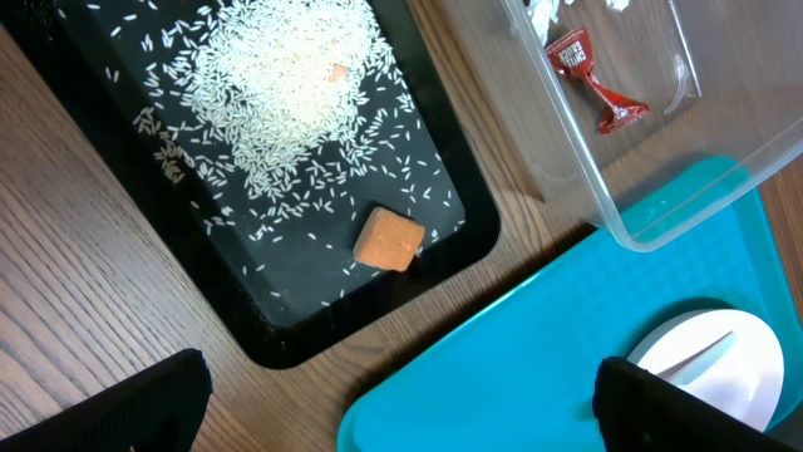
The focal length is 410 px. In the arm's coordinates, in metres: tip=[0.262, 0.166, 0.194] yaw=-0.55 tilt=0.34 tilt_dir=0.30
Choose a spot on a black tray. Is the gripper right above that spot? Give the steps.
Black tray: pixel (291, 309)
Where the gripper would land: (336, 219)
Error right in the image ~ -0.033 m
Error up in the image ~ -0.065 m
Image right, in the arm's axes = (cos(yaw), sin(yaw)) = (cos(-0.55), sin(-0.55)) = (0.853, -0.523)
Image up, in the arm's axes = (-sin(yaw), cos(yaw)) = (0.523, 0.853)
Move = error right * image right + error up * image up = -0.033 * (0.853, -0.523) + (-0.065) * (0.523, 0.853) = (-0.062, -0.038) m
New position = tip + move = (0.262, 0.166) + (-0.062, -0.038) = (0.200, 0.128) m
Distance to move = sqrt((-0.062)**2 + (-0.038)**2) = 0.073 m
Lined up (within 0.02 m)? 0.073 >= 0.02, so no
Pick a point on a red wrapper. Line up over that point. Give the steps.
Red wrapper: pixel (570, 52)
Where the gripper would land: (336, 219)
Error right in the image ~ 0.159 m
Error up in the image ~ 0.116 m
Image right, in the arm's axes = (cos(yaw), sin(yaw)) = (cos(-0.55), sin(-0.55)) = (0.853, -0.523)
Image up, in the arm's axes = (-sin(yaw), cos(yaw)) = (0.523, 0.853)
Move = error right * image right + error up * image up = 0.159 * (0.853, -0.523) + 0.116 * (0.523, 0.853) = (0.196, 0.016) m
New position = tip + move = (0.262, 0.166) + (0.196, 0.016) = (0.458, 0.182) m
Distance to move = sqrt(0.196**2 + 0.016**2) = 0.197 m
Lined up before moving (within 0.02 m)? 0.197 >= 0.02, so no
